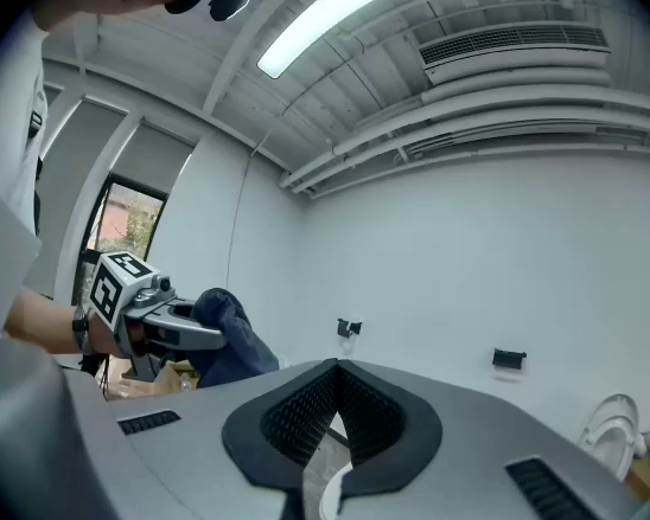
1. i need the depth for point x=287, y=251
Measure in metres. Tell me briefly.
The z-distance from the camera to point x=287, y=251 is 2.18 metres.
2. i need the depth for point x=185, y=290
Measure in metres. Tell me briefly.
The z-distance from the camera to point x=185, y=290 is 1.40 metres.
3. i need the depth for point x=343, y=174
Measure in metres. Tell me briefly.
The z-distance from the camera to point x=343, y=174 is 2.11 metres.
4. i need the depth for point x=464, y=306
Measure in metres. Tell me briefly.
The z-distance from the camera to point x=464, y=306 is 0.89 metres.
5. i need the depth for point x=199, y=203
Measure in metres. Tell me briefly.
The z-distance from the camera to point x=199, y=203 is 1.53 metres.
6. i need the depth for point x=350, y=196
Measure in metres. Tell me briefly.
The z-distance from the camera to point x=350, y=196 is 1.93 metres.
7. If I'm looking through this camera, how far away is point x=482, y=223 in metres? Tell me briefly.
The depth at point x=482, y=223 is 0.95 metres.
